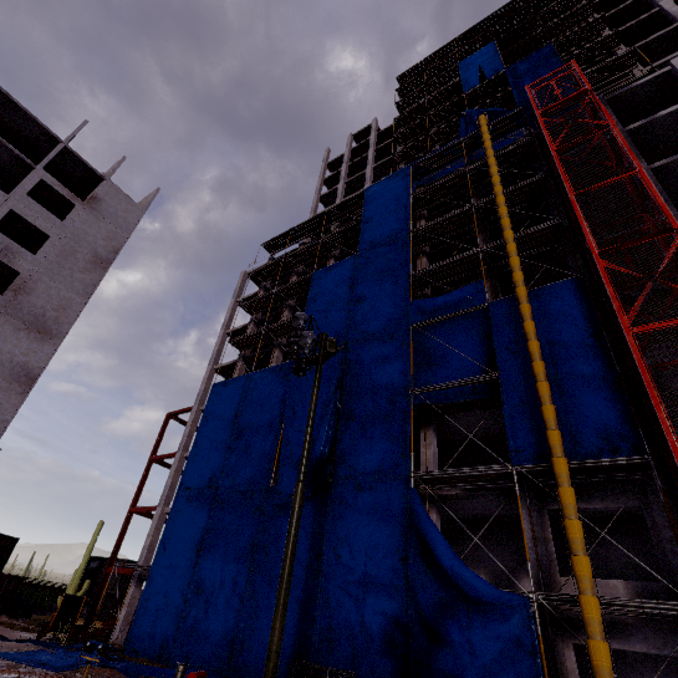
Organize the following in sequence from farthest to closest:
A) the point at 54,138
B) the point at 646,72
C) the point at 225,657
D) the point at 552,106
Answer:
1. the point at 54,138
2. the point at 646,72
3. the point at 552,106
4. the point at 225,657

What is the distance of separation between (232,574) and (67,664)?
6850 millimetres

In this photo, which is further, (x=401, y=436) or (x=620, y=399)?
(x=401, y=436)

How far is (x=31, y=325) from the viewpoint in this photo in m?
27.0

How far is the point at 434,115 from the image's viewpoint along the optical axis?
141 ft

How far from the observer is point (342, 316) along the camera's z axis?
25.3m

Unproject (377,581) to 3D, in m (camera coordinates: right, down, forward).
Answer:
(1.44, 9.18, 15.24)

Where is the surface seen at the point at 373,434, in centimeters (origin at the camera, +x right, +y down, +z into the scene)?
(162, 454, 1902)

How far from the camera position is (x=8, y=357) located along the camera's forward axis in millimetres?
25341

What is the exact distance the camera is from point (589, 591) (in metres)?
11.1

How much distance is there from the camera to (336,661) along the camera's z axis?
14481mm

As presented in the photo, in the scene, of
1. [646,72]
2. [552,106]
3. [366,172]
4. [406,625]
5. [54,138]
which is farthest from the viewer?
[366,172]

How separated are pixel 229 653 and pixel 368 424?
37.4ft

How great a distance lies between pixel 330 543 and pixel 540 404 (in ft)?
33.8

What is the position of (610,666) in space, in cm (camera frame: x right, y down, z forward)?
(652, 789, 1000)

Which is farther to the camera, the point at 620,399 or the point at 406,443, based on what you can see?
the point at 406,443

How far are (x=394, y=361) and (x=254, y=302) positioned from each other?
56.2 feet

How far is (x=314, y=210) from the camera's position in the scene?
163 feet

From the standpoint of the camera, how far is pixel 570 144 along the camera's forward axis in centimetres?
2093

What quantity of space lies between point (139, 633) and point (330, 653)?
38.9ft

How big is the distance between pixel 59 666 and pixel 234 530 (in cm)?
826

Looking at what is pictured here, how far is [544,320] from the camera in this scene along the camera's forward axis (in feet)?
57.4

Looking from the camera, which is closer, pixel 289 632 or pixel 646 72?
pixel 289 632
